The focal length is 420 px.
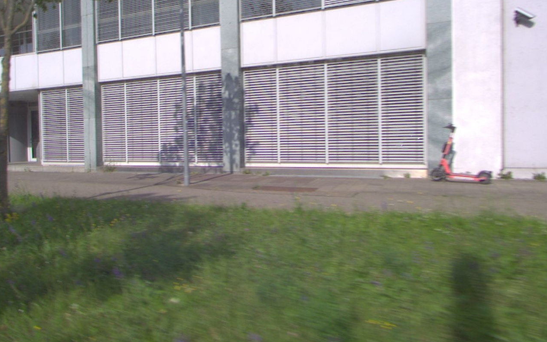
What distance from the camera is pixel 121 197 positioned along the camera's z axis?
7188 mm

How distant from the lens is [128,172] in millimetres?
12876

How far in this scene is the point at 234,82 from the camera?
38.9ft

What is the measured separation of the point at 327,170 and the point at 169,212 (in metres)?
5.81

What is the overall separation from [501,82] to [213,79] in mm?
7667

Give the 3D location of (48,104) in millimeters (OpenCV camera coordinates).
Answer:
(-8407, -2358, 14914)

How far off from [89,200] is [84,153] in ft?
27.2

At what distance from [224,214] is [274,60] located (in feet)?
22.2

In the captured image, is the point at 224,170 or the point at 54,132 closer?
the point at 224,170

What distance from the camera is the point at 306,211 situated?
5.83 meters

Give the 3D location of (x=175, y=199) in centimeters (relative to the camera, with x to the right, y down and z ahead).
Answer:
(-179, 49, 763)

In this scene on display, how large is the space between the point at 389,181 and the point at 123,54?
9198mm

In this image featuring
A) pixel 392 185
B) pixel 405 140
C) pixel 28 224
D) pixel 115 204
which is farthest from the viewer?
pixel 405 140

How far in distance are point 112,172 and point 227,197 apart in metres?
7.05

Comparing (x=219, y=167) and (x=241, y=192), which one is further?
(x=219, y=167)

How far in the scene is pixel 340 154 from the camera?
37.6 ft

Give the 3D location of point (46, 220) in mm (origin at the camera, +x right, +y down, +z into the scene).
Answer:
(-3311, 700, 5931)

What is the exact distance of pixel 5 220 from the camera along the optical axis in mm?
5829

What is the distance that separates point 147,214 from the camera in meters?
6.02

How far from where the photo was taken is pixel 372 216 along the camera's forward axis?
5391 mm

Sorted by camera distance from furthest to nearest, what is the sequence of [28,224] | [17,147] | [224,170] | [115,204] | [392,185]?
[17,147] → [224,170] → [392,185] → [115,204] → [28,224]

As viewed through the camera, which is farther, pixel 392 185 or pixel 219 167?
pixel 219 167

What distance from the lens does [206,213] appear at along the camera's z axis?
5981 millimetres
